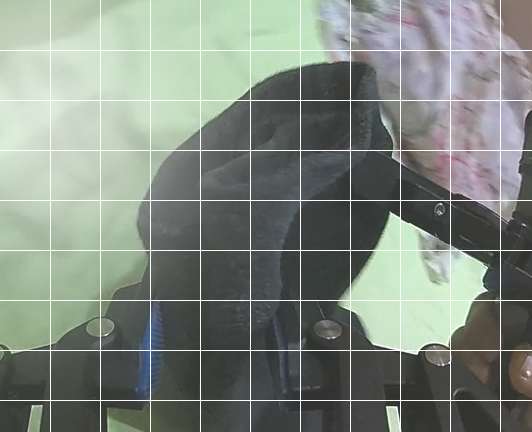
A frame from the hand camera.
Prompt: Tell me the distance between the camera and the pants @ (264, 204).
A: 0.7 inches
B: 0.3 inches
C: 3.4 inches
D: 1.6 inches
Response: C

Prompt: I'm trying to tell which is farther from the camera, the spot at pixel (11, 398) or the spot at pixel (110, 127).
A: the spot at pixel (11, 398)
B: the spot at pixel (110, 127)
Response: B

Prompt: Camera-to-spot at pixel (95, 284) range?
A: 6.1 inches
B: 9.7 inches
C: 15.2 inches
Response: A

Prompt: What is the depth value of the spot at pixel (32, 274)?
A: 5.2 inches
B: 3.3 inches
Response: A

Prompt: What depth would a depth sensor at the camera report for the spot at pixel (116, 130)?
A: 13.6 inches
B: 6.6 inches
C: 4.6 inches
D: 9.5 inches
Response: B

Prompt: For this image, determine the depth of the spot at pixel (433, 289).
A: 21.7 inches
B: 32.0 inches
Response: A

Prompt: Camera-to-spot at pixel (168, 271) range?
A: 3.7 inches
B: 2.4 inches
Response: A

